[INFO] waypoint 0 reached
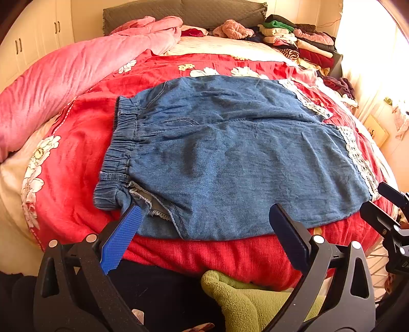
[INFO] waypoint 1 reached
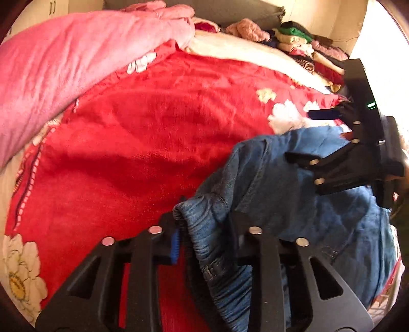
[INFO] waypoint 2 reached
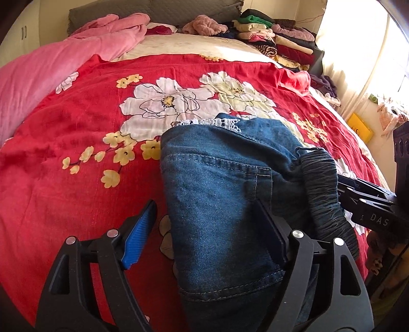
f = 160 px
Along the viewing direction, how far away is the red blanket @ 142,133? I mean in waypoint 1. roughly 15.3 cm
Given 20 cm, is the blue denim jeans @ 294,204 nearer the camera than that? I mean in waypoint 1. yes
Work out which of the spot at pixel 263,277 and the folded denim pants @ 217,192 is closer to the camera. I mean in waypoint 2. the spot at pixel 263,277
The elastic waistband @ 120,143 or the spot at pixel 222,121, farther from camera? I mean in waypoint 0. the spot at pixel 222,121
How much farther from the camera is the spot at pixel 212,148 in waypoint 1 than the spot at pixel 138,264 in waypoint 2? 6.7 cm
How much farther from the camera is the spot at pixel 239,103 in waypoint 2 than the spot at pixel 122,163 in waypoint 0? 8.4 cm
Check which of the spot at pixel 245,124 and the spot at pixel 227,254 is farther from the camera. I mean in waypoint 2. the spot at pixel 245,124
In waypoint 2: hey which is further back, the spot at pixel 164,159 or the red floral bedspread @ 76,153 the red floral bedspread @ 76,153
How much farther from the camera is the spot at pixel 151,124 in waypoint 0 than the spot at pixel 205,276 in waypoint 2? 16.1 cm
